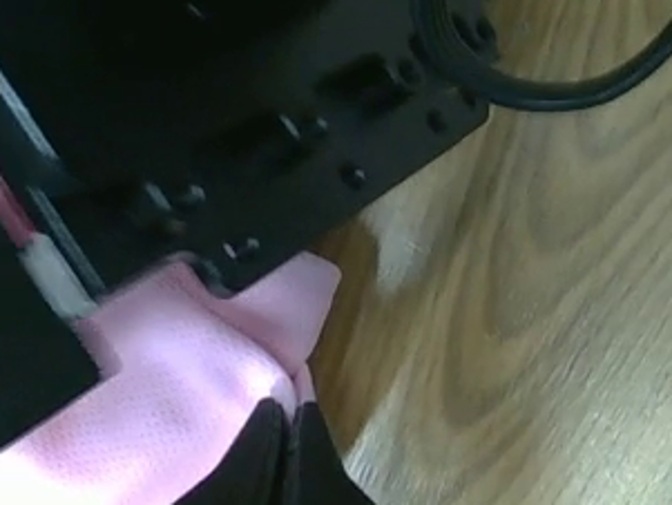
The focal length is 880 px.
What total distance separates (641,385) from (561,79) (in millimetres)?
63

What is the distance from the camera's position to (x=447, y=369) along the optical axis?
0.183 metres

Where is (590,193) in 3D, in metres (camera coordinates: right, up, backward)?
(0.050, 0.011, -0.172)

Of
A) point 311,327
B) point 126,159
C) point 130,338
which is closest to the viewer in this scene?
point 126,159

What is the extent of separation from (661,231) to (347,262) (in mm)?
63

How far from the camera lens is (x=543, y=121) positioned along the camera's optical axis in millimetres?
172

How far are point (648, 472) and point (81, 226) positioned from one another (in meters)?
0.135

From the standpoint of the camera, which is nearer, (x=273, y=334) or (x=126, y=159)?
(x=126, y=159)

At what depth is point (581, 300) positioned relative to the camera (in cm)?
17.5

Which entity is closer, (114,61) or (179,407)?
(114,61)

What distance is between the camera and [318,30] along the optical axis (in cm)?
10.7

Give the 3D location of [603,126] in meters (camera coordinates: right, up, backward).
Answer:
(0.051, 0.024, -0.170)

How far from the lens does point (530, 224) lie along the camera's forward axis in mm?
175

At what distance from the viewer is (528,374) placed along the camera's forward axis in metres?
0.179

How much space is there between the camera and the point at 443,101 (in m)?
0.126

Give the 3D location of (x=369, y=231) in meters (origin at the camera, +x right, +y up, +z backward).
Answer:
(0.007, 0.004, -0.182)

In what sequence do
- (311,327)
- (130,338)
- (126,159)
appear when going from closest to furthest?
(126,159) → (130,338) → (311,327)

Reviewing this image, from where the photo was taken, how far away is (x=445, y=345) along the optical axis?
0.597ft

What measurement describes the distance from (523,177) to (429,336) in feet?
0.123

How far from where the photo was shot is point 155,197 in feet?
0.294

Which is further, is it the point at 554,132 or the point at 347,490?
the point at 554,132

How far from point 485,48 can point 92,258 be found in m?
0.076
